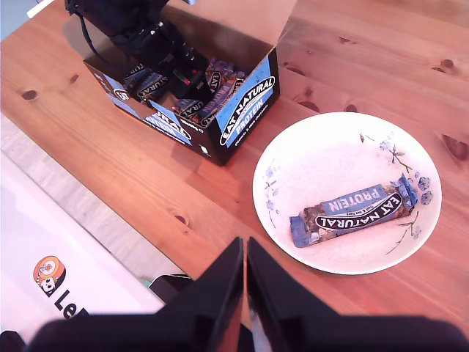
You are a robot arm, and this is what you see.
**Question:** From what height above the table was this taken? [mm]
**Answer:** 369 millimetres

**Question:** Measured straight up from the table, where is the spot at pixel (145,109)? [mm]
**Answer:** 66 millimetres

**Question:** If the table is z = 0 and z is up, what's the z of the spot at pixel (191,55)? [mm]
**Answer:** 115 millimetres

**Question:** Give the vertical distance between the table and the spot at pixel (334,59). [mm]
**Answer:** 0 millimetres

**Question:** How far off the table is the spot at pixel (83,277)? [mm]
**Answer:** 17 millimetres

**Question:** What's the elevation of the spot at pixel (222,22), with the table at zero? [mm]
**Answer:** 90 millimetres

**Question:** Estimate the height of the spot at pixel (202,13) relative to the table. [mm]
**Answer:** 91 millimetres

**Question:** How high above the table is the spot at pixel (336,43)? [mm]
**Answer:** 0 millimetres

